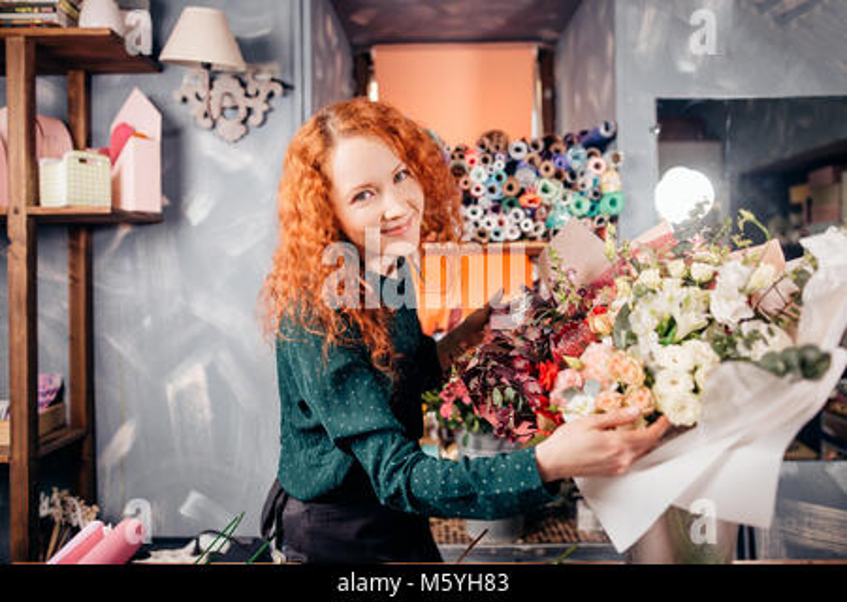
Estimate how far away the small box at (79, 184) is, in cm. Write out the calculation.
Edges: (38, 180), (111, 180)
Real size ≈ 20.6 cm
Apparent size = 111 − 38 = 73 px
Focal length ≈ 620 px
Distance = focal length × real size ÷ apparent size = 620 × 20.6 ÷ 73 = 175.0 cm
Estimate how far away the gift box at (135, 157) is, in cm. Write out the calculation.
Edges: (135, 87), (137, 212)
Real size ≈ 38.3 cm
Apparent size = √((137 − 135)² + (212 − 87)²) = 125 px
Distance = focal length × real size ÷ apparent size = 620 × 38.3 ÷ 125 = 190.0 cm
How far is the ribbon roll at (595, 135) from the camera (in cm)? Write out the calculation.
Edges: (580, 144), (616, 129)
Real size ≈ 11.9 cm
Apparent size = √((616 − 580)² + (144 − 129)²) = 39 px
Distance = focal length × real size ÷ apparent size = 620 × 11.9 ÷ 39 = 189.2 cm
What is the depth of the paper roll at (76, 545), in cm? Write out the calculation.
Edges: (54, 564), (101, 521)
Real size ≈ 7.6 cm
Apparent size = √((101 − 54)² + (564 − 521)²) = 64 px
Distance = focal length × real size ÷ apparent size = 620 × 7.6 ÷ 64 = 73.6 cm
